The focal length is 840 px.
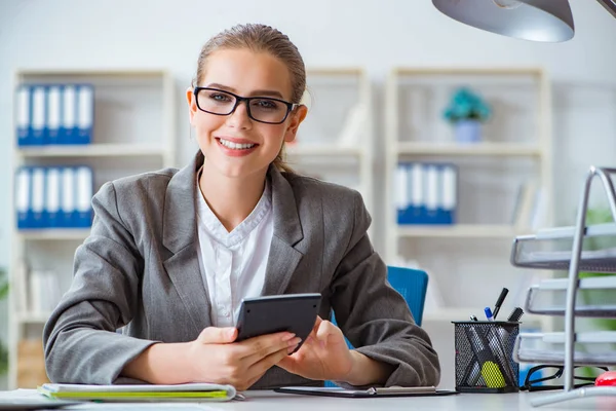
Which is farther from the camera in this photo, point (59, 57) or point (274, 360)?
point (59, 57)

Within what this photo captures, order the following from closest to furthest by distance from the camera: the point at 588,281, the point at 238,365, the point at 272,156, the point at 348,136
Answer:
1. the point at 588,281
2. the point at 238,365
3. the point at 272,156
4. the point at 348,136

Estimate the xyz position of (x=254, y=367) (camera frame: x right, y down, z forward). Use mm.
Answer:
(-79, 238, 1241)

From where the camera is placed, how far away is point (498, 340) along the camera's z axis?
1421 millimetres

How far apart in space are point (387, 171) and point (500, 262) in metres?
0.83

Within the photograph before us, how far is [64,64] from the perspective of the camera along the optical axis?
471 cm

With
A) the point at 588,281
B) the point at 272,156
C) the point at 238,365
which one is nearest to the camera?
the point at 588,281

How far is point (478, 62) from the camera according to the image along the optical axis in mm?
4730

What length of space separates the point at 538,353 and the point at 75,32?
13.8 feet

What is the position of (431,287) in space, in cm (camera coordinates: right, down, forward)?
(65, 43, 445)

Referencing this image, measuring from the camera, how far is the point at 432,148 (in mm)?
4406

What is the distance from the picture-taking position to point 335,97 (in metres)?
4.70

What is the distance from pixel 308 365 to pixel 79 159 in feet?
11.5

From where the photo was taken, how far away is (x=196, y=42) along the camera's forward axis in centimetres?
472

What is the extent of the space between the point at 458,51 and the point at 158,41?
1.68 m

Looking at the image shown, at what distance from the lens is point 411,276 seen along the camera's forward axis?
6.46ft

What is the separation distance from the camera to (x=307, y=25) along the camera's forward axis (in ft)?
15.5

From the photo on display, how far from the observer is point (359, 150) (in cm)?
441

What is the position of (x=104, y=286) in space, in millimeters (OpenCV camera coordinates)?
(-356, 141, 1470)

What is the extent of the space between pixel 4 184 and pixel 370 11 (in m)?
2.26

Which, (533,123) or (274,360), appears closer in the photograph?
(274,360)

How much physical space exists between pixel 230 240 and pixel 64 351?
0.42m
